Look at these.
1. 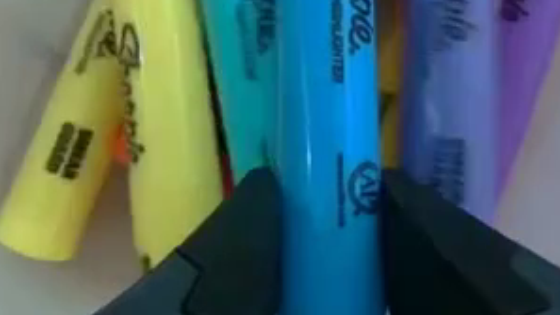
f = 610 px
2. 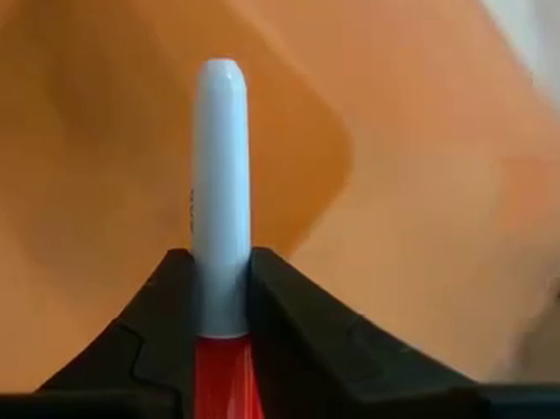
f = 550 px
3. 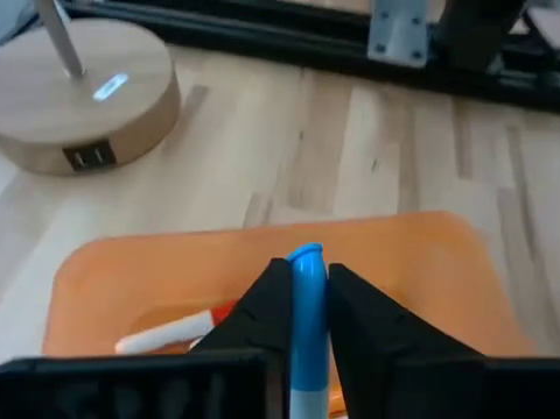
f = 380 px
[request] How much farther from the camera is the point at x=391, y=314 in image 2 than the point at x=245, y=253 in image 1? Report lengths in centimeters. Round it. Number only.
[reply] 14
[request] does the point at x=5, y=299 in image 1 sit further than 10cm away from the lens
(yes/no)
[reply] Yes
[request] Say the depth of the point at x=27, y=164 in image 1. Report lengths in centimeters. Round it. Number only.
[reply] 14
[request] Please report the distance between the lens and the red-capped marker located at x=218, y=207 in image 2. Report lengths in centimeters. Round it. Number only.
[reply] 10
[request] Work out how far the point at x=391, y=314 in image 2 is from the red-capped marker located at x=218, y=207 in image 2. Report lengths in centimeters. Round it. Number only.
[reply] 13
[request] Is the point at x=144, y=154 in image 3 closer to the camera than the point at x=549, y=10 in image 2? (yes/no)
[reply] No
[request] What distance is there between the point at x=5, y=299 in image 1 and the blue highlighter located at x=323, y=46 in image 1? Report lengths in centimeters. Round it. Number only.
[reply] 11
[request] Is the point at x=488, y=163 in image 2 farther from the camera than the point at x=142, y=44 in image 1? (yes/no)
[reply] Yes
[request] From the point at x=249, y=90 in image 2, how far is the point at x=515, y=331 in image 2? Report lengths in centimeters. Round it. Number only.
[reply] 16
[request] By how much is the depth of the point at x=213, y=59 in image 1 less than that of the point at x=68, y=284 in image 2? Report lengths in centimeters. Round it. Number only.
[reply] 3
